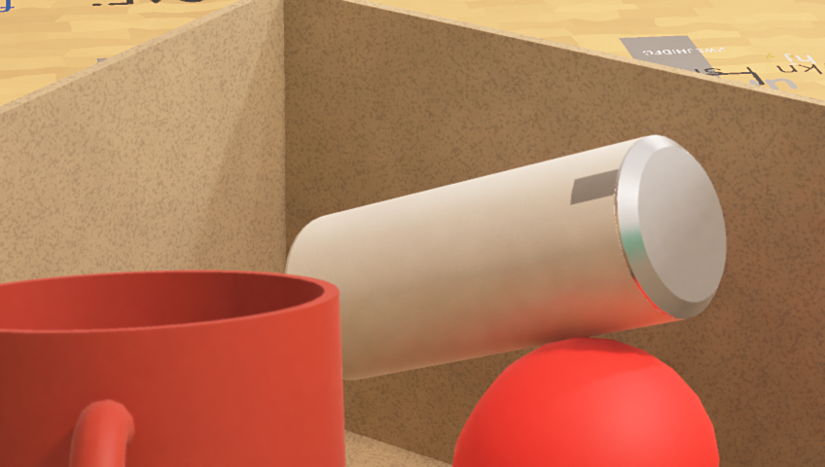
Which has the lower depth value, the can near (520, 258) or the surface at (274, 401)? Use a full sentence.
In the comparison between the can near (520, 258) and the surface at (274, 401), the closer to the camera is the surface at (274, 401).
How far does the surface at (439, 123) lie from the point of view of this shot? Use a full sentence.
From the lens, the surface at (439, 123) is about 772 millimetres away.
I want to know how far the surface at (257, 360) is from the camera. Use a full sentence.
The surface at (257, 360) has a depth from the camera of 449 millimetres.
